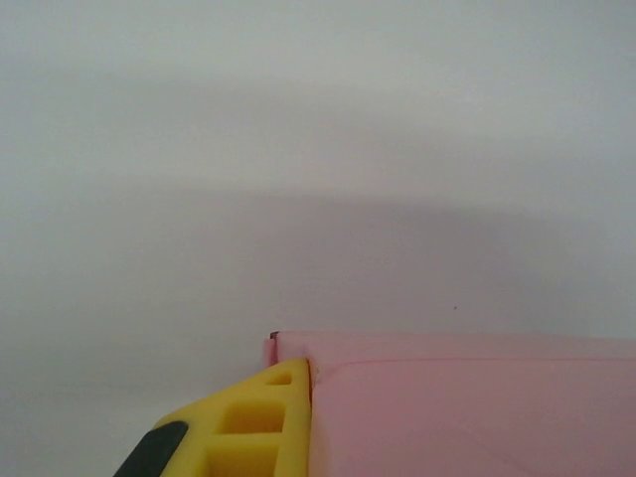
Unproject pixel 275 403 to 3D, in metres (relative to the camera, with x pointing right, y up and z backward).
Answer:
(-0.007, -0.030, -0.071)

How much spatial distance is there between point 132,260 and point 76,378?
0.191ft

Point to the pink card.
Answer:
(467,407)

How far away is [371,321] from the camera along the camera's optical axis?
20.6 cm

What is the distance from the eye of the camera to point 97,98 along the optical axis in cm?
23.2

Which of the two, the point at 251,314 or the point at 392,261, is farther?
the point at 392,261

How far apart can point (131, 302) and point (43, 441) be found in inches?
2.55

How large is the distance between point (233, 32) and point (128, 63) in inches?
2.96

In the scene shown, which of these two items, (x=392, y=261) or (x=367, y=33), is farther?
(x=367, y=33)

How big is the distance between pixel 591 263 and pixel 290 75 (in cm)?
23.4

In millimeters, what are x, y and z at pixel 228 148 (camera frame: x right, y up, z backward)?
(-52, 54, -234)

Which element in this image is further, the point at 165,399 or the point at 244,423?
the point at 165,399

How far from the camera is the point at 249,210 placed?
220 millimetres

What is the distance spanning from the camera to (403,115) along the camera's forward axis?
0.888 feet

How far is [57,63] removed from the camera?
0.237 m

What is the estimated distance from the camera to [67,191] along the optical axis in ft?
0.675

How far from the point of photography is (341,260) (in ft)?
0.713

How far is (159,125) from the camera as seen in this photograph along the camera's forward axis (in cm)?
23.2
